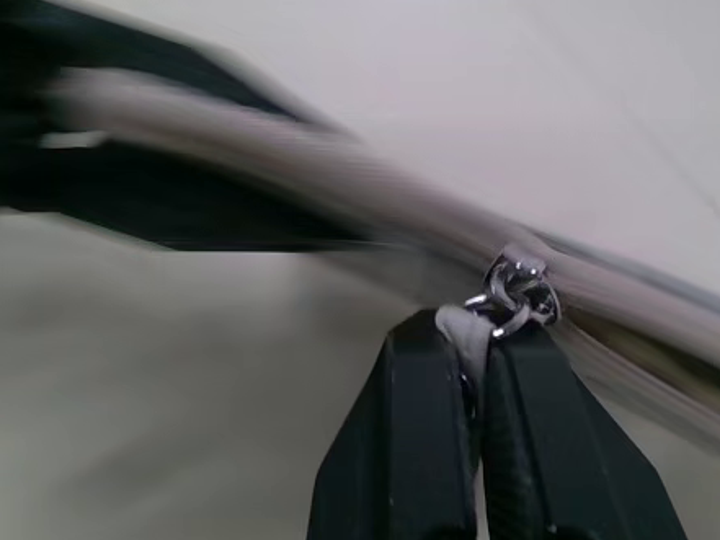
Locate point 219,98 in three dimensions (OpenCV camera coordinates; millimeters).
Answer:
(-20, -24, 93)

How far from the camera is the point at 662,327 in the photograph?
8.3 cm

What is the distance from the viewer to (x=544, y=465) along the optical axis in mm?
63

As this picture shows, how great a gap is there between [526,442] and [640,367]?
0.104 ft

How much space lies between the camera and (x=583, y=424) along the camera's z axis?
6.7 cm

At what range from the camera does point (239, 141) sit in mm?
88

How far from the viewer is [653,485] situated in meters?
0.063

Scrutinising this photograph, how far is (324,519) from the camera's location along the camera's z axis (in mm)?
63

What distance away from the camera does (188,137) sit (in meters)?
0.091

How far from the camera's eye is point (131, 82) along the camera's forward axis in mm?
96

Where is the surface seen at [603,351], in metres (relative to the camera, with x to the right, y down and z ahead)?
(0.035, 0.012, 0.091)

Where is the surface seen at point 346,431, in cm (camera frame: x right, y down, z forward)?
(-0.1, 1.8, 7.0)

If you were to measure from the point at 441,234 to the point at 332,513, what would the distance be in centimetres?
4.4

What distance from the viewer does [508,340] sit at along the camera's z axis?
3.13 inches
